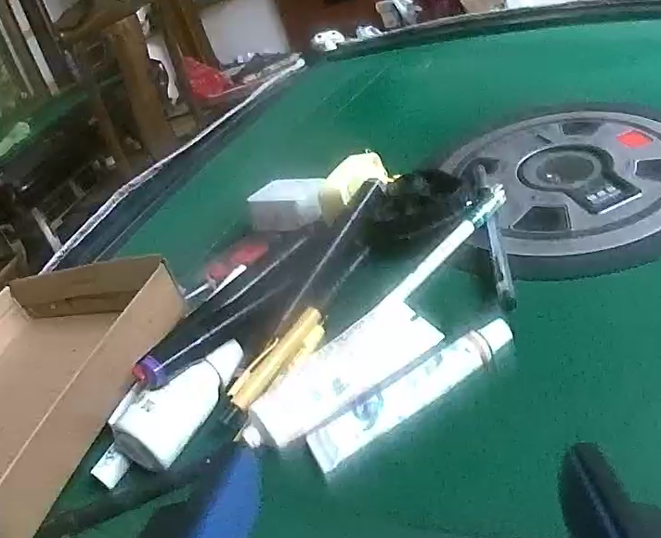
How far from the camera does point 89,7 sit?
3161 millimetres

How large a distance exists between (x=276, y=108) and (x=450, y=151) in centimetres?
32.7

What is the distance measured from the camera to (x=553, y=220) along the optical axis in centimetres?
30.3

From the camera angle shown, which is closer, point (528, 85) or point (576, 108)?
point (576, 108)

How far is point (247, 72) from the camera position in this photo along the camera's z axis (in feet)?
9.76

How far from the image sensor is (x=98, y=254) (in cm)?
51.4

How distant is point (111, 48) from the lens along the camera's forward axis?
4.690 ft

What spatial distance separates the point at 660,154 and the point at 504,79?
22.9 centimetres

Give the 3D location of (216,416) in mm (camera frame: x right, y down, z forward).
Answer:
(-56, 69, 266)

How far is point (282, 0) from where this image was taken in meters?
2.77

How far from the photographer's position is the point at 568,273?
0.869 ft

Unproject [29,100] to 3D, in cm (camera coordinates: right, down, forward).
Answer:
(-190.0, -104.9, 313.3)

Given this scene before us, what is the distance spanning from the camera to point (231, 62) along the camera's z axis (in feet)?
10.24

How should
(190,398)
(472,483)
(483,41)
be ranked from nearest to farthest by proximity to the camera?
(472,483) < (190,398) < (483,41)

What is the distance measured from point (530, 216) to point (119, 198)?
442 mm

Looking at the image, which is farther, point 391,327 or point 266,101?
point 266,101

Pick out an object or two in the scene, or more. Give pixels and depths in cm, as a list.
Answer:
- tray [24, 395]: 33.5 cm

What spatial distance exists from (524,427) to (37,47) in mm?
3850
